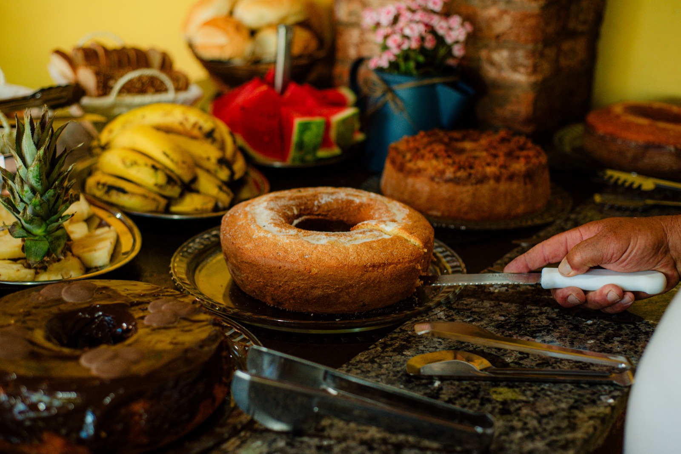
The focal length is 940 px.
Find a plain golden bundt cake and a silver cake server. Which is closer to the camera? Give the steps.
Plain golden bundt cake: at (326, 250), depth ~ 102.2 cm
Silver cake server: at (348, 400), depth ~ 82.1 cm
Comparison: 82.1 < 102.2
Closer to the camera: silver cake server
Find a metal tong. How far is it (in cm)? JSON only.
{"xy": [490, 372], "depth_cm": 93.9}
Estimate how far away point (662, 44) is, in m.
1.73
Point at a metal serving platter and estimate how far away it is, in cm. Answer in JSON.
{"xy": [250, 310], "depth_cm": 104.6}
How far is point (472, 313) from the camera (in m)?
1.08
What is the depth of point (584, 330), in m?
1.05
